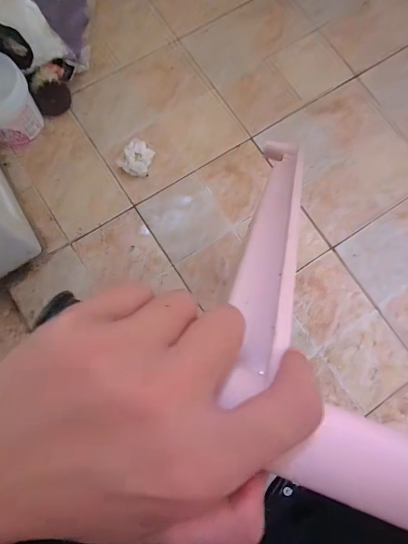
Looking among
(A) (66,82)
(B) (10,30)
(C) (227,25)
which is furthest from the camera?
(C) (227,25)

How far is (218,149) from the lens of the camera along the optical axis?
66.2cm

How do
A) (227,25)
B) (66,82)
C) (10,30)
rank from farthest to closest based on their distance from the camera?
1. (227,25)
2. (66,82)
3. (10,30)

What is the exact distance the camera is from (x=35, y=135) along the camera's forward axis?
644mm

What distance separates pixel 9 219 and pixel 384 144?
0.780 m

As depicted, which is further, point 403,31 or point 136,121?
point 403,31

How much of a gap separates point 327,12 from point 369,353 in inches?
31.30

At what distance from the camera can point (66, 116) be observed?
0.660 meters

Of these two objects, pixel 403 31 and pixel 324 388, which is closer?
pixel 324 388

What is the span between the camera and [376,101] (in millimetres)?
702

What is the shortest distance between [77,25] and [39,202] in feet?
1.325

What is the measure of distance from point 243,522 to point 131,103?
2.443 ft

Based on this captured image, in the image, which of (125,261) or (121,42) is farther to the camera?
(121,42)

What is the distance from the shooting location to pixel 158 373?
3.72 inches

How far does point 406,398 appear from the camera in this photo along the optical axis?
58.5cm

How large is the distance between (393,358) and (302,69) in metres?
0.653

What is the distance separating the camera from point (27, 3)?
50.3 centimetres

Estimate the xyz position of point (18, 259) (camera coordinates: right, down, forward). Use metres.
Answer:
(-0.344, -0.023, 0.553)

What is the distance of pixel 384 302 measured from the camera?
0.622 m

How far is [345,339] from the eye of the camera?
0.601 metres

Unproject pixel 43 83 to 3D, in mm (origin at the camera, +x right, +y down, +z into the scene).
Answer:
(-314, -369, 596)

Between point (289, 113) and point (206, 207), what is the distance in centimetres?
27.8

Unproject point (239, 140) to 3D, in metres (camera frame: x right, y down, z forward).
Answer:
(0.076, -0.285, 0.666)
